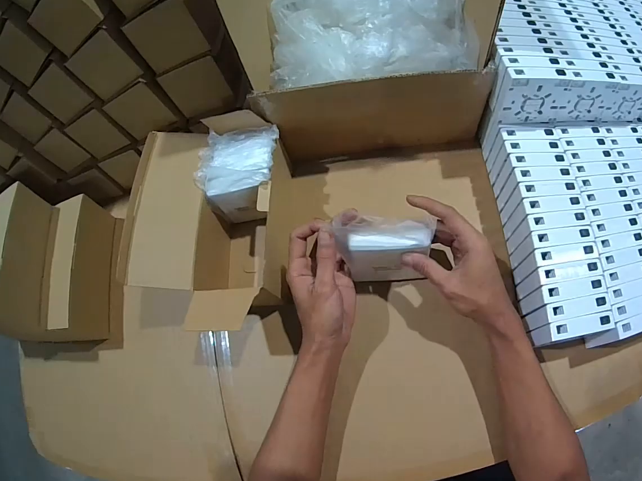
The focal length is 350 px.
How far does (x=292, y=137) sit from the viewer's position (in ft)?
1.456

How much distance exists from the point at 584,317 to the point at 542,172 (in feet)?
0.601

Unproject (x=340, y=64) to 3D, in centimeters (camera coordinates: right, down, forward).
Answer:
(1.4, -22.1, 39.6)

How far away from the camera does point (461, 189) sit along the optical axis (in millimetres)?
444

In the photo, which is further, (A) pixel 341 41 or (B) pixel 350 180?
(B) pixel 350 180

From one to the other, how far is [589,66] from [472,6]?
0.178 m

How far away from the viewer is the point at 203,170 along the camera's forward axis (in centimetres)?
40.3

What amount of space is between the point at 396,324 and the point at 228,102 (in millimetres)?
364

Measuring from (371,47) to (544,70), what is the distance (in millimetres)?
206

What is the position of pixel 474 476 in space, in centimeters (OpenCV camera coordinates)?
(16.7, 29.8, 32.4)

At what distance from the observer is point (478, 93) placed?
0.376m

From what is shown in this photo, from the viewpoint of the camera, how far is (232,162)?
16.04 inches

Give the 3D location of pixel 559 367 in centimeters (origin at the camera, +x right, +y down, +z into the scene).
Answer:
(28.7, 16.6, 33.6)

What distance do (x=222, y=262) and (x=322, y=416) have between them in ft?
0.756

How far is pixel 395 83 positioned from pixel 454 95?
83 millimetres

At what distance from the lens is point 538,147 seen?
0.361 metres

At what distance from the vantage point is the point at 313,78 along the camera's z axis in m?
0.388

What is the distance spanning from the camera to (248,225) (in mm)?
465

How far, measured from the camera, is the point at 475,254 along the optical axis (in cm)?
31.6
